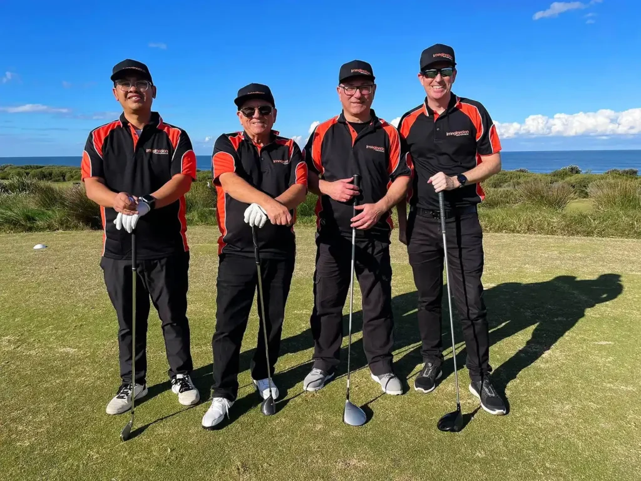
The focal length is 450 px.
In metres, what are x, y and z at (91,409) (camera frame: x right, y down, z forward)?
(-1.66, 1.22, 3.25)

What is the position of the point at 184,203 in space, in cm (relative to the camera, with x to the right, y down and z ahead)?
(-112, -30, 367)

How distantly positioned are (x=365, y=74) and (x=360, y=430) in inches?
101

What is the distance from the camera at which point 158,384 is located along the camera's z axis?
3668 mm

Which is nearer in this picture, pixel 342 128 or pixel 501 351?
pixel 342 128

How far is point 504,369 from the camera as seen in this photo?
3.89m

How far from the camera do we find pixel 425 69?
140 inches

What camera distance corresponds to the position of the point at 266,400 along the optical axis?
10.6 ft

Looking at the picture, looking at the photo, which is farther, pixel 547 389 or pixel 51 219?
pixel 51 219

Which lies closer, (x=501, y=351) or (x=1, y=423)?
(x=1, y=423)

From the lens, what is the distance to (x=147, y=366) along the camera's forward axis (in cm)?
395

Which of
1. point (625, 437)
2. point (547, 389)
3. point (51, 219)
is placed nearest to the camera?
point (625, 437)

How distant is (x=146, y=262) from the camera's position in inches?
132

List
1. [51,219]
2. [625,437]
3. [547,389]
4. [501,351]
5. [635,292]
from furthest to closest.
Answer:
[51,219], [635,292], [501,351], [547,389], [625,437]

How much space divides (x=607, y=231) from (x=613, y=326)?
685 centimetres

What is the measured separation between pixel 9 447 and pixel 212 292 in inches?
134

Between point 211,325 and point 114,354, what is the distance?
1.08 m

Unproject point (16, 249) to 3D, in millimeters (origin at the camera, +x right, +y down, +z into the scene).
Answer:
(-5879, 176, 8672)

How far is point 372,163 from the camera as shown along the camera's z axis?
3529 mm

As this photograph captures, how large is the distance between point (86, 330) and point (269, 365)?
2445 millimetres

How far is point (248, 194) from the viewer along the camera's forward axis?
10.1 ft

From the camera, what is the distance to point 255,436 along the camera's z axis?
292cm

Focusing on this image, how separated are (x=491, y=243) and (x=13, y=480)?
8.59 metres
